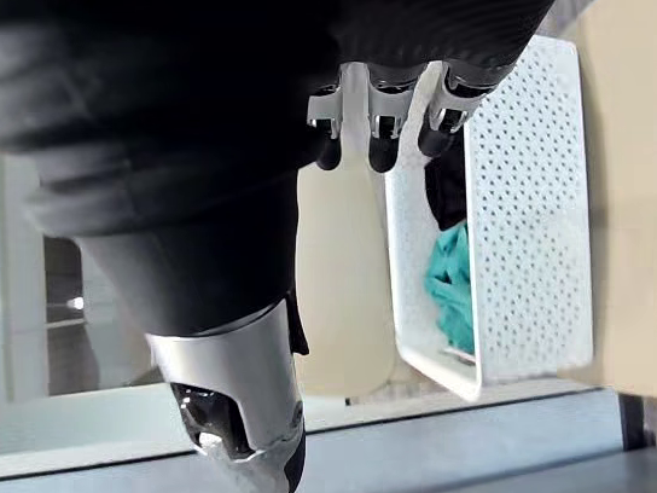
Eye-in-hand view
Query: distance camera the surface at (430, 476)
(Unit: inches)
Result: 23.4 in.
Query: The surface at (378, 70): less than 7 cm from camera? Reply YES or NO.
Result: NO.
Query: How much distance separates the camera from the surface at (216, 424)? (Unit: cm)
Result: 6.7 cm.
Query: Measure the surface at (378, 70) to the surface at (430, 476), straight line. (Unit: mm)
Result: 664 mm.
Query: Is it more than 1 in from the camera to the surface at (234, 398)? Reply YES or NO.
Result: YES.
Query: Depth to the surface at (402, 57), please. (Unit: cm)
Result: 8.1 cm.
